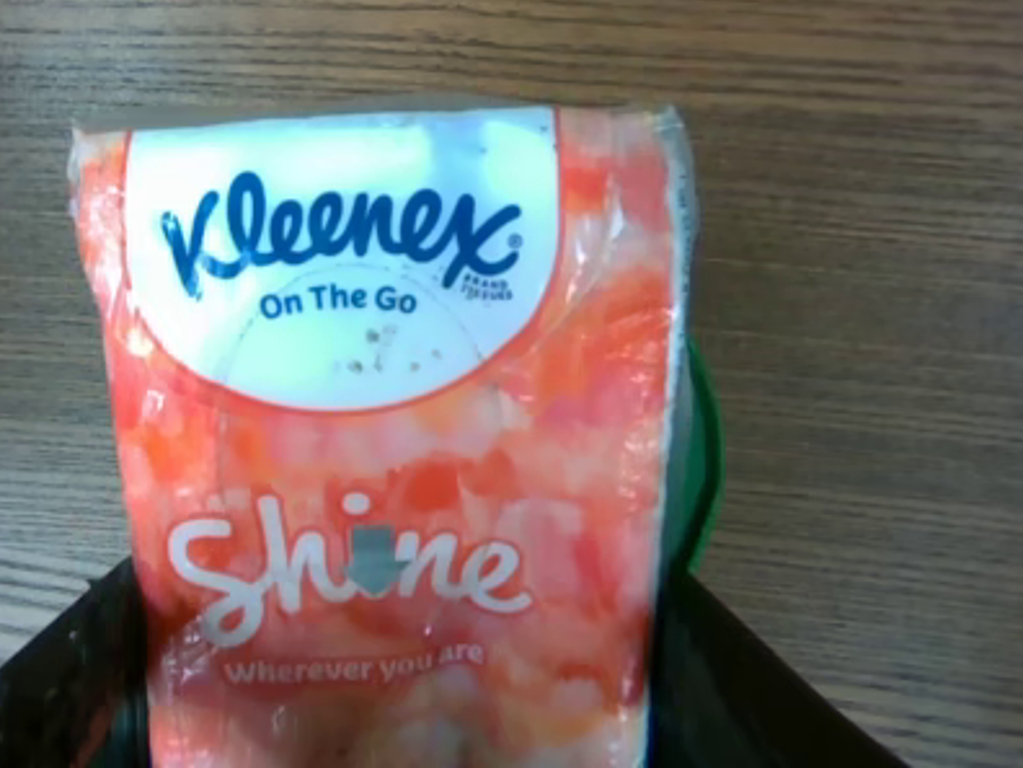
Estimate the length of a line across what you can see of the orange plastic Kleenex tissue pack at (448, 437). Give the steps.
Real size ≈ 4.8 cm
Opposite edges: (117, 437), (667, 437)
Size in pixels = 667 - 117 = 550 px
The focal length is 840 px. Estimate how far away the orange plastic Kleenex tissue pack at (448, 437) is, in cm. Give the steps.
Depth = focal length * real size / size in pixels = 840 * 4.8 / 550 = 7.3 cm
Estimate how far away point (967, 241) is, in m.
0.169
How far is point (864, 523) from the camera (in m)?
0.182
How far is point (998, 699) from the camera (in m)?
0.186
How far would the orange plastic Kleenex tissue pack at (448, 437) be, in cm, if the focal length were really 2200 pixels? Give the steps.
Depth = focal length * real size / size in pixels = 2200 * 4.8 / 550 = 19.2 cm
